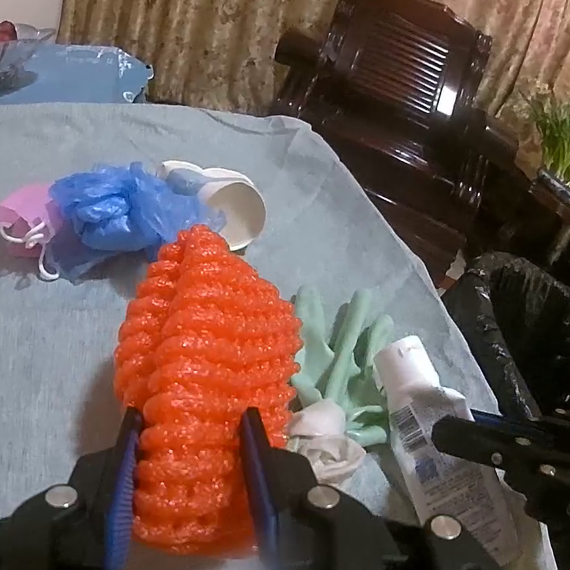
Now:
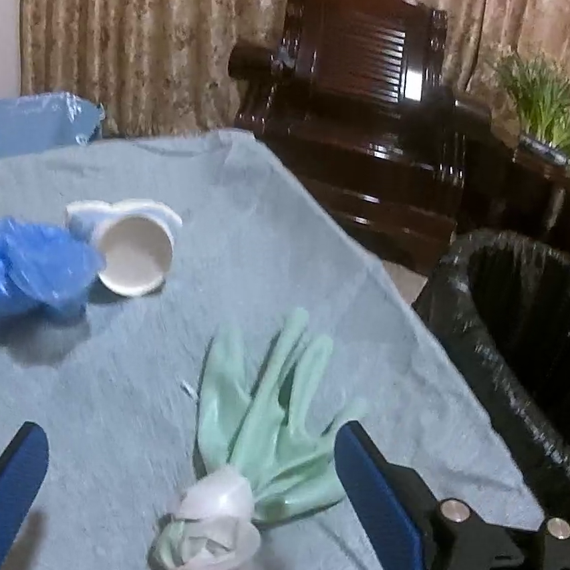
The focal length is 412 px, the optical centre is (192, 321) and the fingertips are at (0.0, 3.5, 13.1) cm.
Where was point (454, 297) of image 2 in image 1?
[478, 302]
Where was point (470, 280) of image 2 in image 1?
[490, 292]
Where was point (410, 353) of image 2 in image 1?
[442, 340]
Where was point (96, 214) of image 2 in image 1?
[194, 173]
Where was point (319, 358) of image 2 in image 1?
[386, 332]
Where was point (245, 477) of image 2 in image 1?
[342, 410]
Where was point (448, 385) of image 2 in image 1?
[470, 370]
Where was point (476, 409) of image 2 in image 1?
[489, 392]
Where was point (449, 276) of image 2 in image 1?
[475, 285]
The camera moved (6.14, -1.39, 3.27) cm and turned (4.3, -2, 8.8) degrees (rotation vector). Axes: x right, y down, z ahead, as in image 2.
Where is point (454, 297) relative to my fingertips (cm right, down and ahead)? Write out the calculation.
In image 1: (478, 302)
Lens distortion: too large to triangulate
Depth by eye: about 23.2 cm
Right of the camera: about 17.2 cm
Down from the camera: about -1.5 cm
Offset = (right, down, depth) - fingertips = (17.2, -1.5, 23.2) - (0.0, 3.5, 13.1) = (17.2, -5.0, 10.1) cm
Between the fingers? no
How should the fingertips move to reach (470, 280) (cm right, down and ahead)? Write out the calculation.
In image 1: (490, 292)
Lens distortion: too large to triangulate
Depth by eye: about 26.2 cm
Right of the camera: about 21.3 cm
Down from the camera: about -3.1 cm
Offset = (right, down, depth) - fingertips = (21.3, -3.1, 26.2) - (0.0, 3.5, 13.1) = (21.3, -6.6, 13.1) cm
Between the fingers? no
